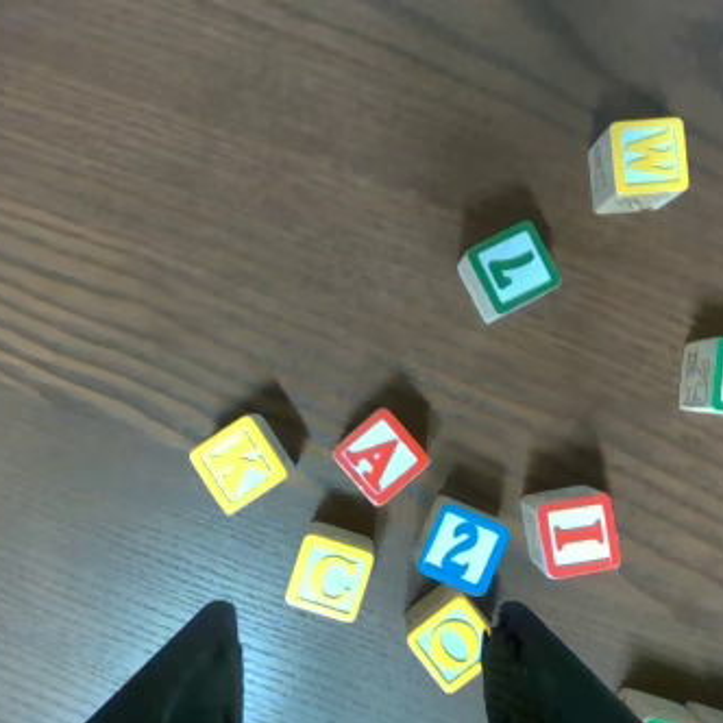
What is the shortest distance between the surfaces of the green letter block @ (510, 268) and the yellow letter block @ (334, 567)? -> 4.1 inches.
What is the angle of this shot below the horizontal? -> 86 degrees.
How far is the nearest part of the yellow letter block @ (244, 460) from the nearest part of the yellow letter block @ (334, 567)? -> 0.9 inches.
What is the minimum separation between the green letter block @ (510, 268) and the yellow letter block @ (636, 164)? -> 1.4 inches.
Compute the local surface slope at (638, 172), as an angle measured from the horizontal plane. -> 2 degrees.
